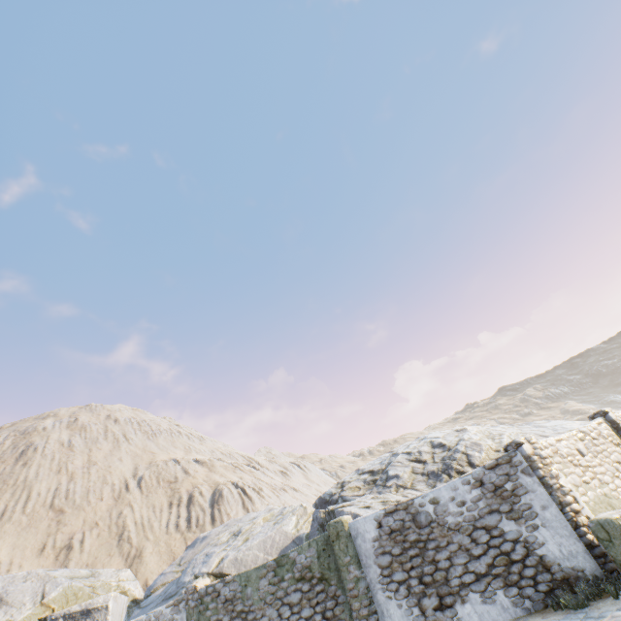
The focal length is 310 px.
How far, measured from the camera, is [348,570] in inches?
359

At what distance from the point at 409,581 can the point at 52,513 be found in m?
49.7

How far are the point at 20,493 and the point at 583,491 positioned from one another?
60.5 metres

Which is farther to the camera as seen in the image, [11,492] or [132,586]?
[11,492]

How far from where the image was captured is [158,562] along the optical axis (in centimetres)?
3088

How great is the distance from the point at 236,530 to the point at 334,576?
28.0 ft

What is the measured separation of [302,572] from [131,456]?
197 ft

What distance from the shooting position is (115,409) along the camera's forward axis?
76.8 m

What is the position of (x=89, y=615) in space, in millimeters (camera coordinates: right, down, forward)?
(-9326, 12892, 13117)

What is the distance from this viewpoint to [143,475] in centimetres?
4859

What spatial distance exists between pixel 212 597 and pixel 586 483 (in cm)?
1242

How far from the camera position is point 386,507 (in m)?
9.49

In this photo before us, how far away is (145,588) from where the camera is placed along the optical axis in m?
27.7

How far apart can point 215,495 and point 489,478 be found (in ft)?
137

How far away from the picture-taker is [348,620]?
8.75m

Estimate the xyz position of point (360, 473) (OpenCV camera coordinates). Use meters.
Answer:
(3.33, 10.91, 20.72)

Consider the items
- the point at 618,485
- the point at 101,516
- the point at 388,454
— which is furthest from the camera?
the point at 101,516

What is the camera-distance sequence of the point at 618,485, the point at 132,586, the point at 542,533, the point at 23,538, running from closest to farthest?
the point at 542,533 < the point at 618,485 < the point at 132,586 < the point at 23,538

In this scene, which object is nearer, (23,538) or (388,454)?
(388,454)

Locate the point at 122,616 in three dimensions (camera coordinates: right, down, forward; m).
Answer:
(-8.99, 14.67, 14.88)

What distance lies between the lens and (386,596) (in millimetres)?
8578

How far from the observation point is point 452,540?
331 inches

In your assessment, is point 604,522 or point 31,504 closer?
point 604,522
